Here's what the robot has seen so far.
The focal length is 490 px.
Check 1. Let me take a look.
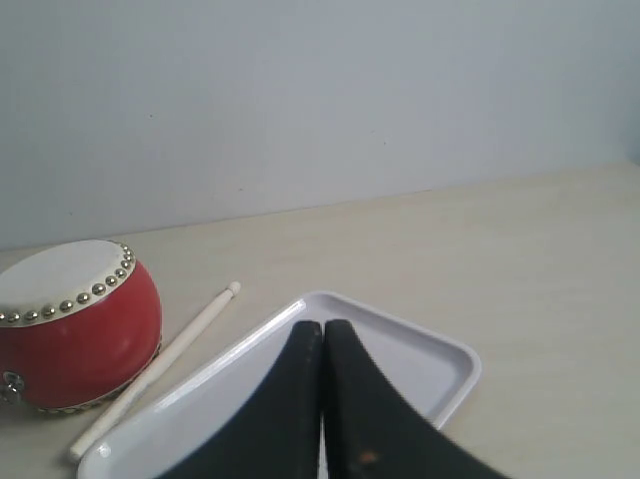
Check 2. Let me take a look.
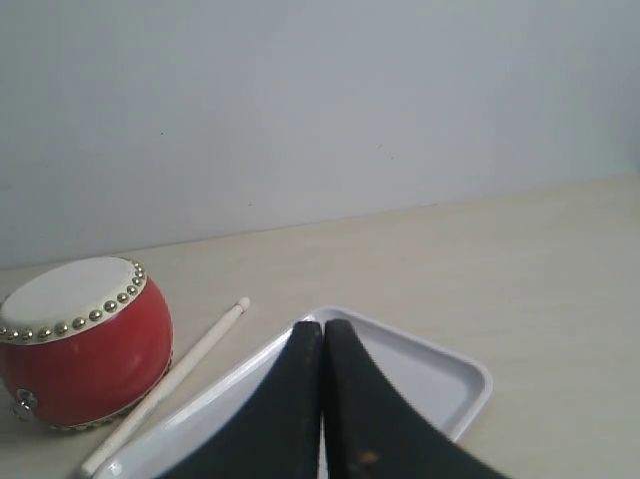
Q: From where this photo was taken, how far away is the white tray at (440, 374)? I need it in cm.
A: approximately 40.2 centimeters
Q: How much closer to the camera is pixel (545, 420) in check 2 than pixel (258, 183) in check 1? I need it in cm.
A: 32.7 centimeters
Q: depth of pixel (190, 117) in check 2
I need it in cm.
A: approximately 62.2 centimeters
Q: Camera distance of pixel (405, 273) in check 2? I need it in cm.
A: approximately 54.5 centimeters
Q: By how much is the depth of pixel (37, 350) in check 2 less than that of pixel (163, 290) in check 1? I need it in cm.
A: 18.2 centimeters
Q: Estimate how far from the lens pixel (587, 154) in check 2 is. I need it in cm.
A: approximately 65.8 centimeters
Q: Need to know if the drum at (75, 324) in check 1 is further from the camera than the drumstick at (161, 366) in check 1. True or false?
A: false
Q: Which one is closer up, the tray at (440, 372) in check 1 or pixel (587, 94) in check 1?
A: the tray at (440, 372) in check 1
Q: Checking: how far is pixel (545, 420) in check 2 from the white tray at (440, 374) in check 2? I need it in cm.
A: approximately 8.2 centimeters
